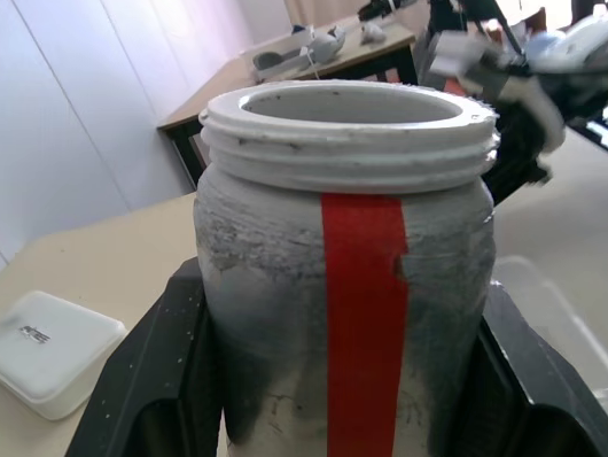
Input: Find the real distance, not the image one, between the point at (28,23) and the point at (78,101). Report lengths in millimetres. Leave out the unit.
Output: 166
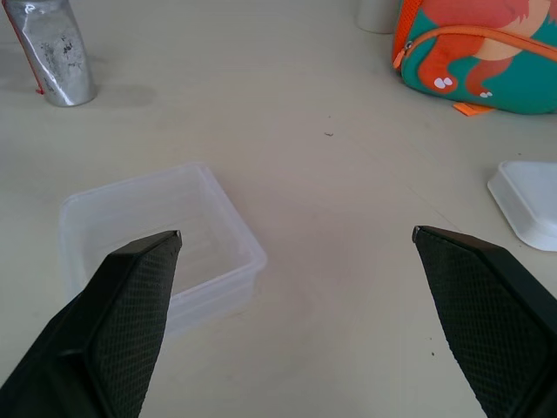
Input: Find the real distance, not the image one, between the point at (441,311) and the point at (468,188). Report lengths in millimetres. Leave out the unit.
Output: 285
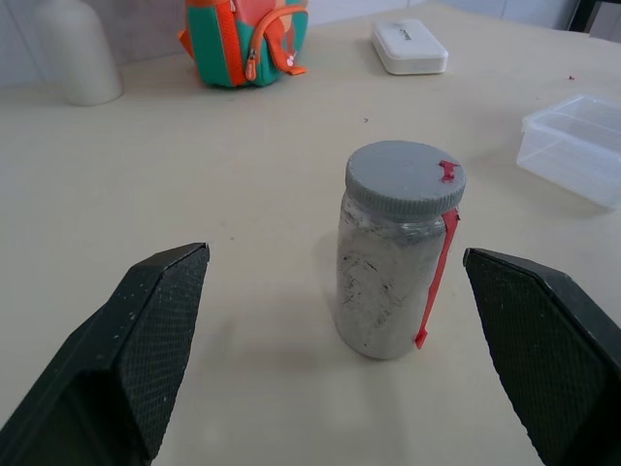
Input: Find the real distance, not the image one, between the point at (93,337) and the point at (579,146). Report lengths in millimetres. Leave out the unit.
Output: 359
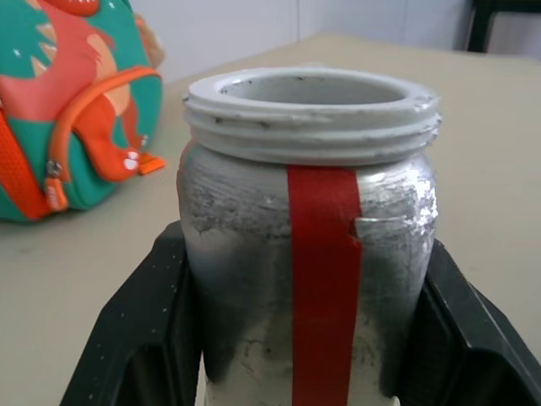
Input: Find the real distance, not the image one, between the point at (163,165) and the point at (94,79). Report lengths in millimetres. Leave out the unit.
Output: 98
